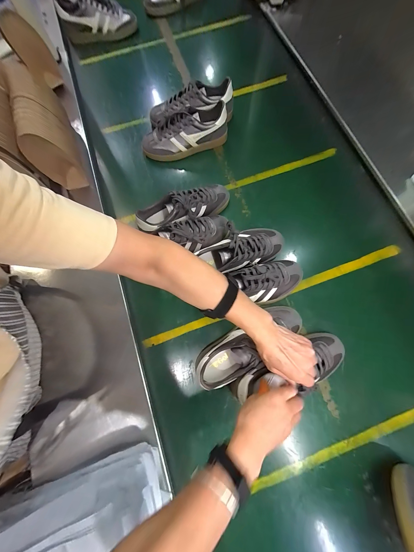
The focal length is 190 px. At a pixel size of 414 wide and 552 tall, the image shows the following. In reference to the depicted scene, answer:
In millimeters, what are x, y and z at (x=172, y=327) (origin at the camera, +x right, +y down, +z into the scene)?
(-87, 130, 491)

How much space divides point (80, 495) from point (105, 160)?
0.848m

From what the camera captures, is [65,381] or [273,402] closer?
[273,402]

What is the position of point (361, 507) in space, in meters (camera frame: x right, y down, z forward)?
(0.318, 0.477, 0.400)

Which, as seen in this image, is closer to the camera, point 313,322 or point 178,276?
point 178,276

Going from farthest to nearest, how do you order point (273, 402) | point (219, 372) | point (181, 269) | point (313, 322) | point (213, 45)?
point (213, 45)
point (313, 322)
point (219, 372)
point (273, 402)
point (181, 269)

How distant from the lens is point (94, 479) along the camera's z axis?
33.2cm

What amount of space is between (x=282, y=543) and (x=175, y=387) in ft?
1.189

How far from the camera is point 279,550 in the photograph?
0.387m

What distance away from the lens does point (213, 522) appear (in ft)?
0.690

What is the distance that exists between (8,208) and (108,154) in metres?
0.672

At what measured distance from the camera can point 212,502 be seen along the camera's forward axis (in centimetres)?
21.5

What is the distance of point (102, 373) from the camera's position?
1.916 ft

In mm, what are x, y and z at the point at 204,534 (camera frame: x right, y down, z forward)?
(-3, 270, 203)

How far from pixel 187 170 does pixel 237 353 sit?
2.029ft

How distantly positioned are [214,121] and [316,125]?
386 mm

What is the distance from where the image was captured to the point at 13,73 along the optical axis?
0.457m

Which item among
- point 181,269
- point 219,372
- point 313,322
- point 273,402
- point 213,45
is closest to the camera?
point 181,269

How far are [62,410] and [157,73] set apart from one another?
112.9 cm

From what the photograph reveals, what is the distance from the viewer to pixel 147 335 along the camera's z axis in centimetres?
48.6

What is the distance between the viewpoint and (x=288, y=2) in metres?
0.752

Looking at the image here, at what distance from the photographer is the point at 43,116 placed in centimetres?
44.1
